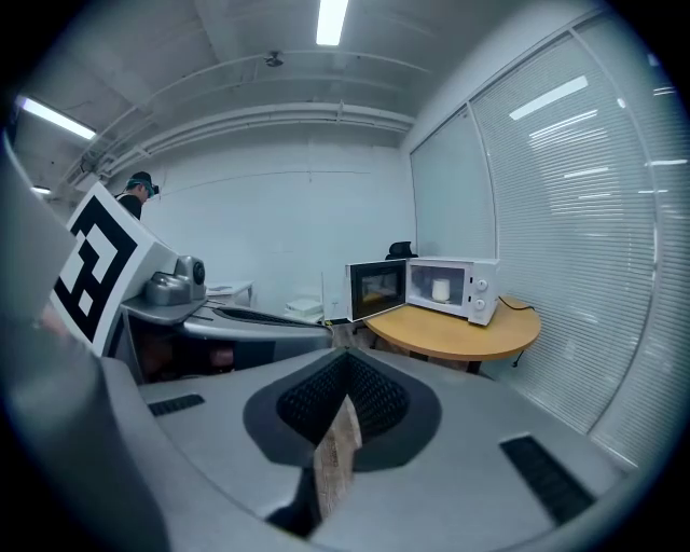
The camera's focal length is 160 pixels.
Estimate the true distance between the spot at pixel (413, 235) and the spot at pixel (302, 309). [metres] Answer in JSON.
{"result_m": 1.73}
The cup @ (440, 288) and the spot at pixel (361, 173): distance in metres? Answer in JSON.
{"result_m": 2.11}
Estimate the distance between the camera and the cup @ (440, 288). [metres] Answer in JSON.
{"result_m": 0.73}
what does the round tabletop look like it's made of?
Wood, or a wood-look laminate
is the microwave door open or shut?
The microwave door is wide open.
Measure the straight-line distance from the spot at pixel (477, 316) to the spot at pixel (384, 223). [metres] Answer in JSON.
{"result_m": 1.91}
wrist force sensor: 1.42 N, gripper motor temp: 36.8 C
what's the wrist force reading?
1.42 N
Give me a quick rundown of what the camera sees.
A fisheye view over a grey gripper in a white room with bright ceiling lights. A white microwave sits open on a round wooden table to the right, with a pale cup-like container inside. On the left there's a large black-and-white marker, more grey robot hardware, and a person in dark headgear behind.
